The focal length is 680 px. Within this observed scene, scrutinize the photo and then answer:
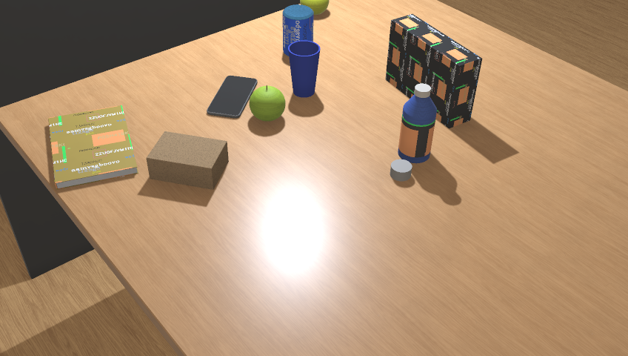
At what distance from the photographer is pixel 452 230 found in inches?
47.94

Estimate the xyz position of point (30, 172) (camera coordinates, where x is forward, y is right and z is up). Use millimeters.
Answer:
(1862, -771, 15)

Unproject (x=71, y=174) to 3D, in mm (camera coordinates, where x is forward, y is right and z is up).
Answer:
(1294, -459, 6)

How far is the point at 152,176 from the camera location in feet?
4.28

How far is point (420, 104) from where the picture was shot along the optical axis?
1290 mm

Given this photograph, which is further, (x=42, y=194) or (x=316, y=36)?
(x=42, y=194)

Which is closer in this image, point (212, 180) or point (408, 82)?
point (212, 180)

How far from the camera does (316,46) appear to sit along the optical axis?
150.0 centimetres

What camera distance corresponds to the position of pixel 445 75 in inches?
55.27

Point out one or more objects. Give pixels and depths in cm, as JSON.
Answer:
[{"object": "bottle", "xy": [418, 126], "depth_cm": 130.5}, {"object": "box", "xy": [188, 160], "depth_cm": 127.5}, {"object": "book", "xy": [91, 147], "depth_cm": 135.9}]

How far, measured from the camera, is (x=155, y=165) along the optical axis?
4.219 ft

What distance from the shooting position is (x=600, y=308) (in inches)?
42.80

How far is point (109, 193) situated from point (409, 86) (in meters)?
0.69

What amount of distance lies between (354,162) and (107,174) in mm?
479

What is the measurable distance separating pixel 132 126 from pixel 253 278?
1.667 feet

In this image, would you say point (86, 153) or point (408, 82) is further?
point (408, 82)

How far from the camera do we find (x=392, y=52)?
60.51 inches

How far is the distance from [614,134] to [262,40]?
0.86 metres
